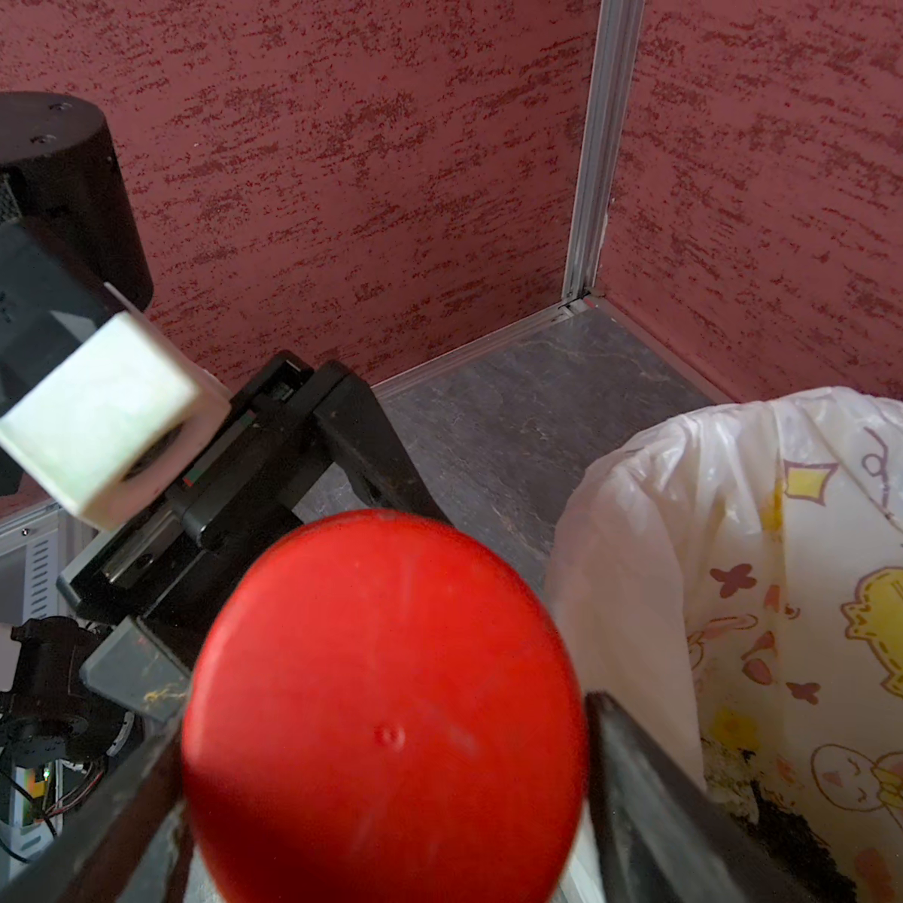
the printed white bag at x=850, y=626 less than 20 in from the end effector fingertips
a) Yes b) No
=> a
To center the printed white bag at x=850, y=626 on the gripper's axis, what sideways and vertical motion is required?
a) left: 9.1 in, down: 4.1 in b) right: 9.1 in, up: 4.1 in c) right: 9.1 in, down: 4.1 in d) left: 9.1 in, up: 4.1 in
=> c
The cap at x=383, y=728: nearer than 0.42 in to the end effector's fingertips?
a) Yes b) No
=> b
